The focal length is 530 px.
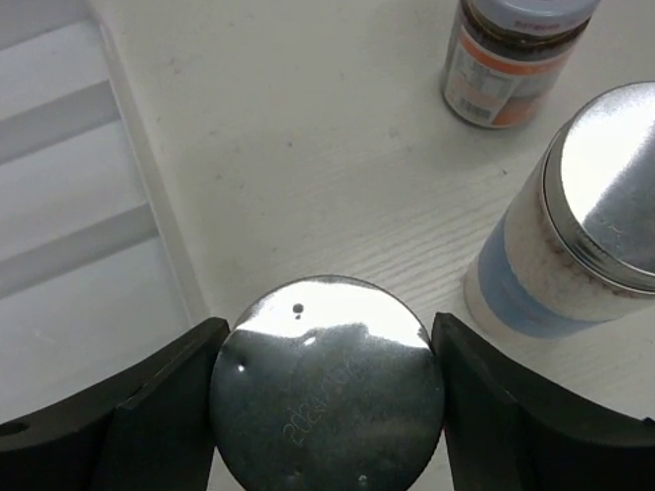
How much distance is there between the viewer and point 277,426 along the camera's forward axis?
0.114 meters

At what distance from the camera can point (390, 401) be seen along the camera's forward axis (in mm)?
114

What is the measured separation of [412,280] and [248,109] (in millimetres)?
142

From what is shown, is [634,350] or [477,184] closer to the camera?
[634,350]

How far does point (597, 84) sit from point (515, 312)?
182 millimetres

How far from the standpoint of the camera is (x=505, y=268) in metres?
0.192

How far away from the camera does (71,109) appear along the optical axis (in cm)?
30.5

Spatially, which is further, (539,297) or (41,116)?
(41,116)

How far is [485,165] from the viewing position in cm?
29.8

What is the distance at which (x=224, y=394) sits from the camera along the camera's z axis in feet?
0.387

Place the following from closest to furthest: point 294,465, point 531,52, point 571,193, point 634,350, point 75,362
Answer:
point 294,465, point 571,193, point 531,52, point 634,350, point 75,362

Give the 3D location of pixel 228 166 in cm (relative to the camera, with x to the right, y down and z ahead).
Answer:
(-5.7, -4.6, 30.9)

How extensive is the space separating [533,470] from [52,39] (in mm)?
378

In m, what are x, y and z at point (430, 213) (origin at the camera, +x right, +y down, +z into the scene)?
(0.058, -0.018, 0.292)

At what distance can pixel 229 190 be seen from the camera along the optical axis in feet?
0.999

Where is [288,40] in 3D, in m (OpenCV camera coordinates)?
(-0.024, -0.129, 0.333)

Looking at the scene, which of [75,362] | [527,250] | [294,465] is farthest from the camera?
[75,362]

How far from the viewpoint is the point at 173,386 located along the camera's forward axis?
0.340 ft

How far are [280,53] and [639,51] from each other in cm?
22.1

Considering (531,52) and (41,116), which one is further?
(41,116)

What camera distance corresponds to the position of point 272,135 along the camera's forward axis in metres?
0.313

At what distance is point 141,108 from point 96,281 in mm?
110

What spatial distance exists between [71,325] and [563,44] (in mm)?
284
